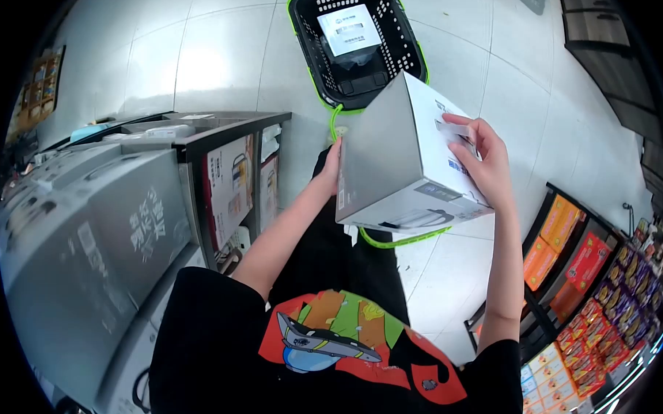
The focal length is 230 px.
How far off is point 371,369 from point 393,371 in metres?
0.03

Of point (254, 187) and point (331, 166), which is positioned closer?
point (331, 166)

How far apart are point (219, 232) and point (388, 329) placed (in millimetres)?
467

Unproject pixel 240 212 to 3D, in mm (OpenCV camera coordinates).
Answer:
(-287, 16, 665)

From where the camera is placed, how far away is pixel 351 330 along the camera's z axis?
0.25m

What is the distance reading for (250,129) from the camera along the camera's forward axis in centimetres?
62.6

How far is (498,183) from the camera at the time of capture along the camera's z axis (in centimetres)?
21.2

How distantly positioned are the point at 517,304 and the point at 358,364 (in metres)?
0.27

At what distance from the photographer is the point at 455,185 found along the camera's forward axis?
232 millimetres

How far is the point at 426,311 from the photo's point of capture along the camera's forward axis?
1782mm

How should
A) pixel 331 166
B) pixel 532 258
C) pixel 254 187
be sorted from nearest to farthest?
pixel 331 166 < pixel 254 187 < pixel 532 258

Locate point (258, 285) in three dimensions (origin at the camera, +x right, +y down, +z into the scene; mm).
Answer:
(-110, 117, 310)

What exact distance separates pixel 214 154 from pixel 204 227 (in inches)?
6.44

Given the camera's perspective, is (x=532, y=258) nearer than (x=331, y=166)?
No

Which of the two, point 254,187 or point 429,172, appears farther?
point 254,187

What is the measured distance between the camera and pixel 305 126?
1.11m

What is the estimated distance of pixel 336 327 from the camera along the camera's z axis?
0.25 m

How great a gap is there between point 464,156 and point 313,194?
0.26 m

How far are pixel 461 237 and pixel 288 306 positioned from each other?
144.2 cm

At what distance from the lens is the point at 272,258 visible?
0.33 meters

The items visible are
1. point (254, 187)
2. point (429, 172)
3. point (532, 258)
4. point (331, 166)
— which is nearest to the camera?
point (429, 172)

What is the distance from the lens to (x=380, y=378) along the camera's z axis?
0.17 meters

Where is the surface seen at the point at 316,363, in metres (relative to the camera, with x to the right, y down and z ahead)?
(-0.016, 0.148, 0.176)
